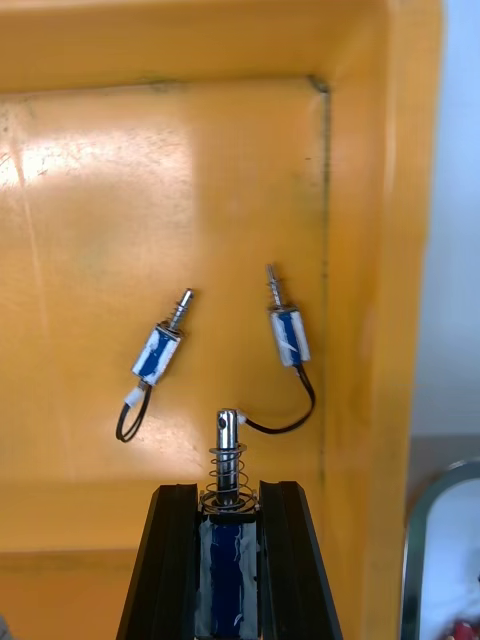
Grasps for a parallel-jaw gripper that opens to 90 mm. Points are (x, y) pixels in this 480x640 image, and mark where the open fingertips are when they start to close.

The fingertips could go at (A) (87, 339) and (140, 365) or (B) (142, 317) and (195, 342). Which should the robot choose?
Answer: B

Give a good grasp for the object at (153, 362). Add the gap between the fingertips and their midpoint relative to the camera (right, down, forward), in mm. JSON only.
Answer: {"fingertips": [[132, 324], [193, 358]], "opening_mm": 38, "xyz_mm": [-37, 17, 215]}

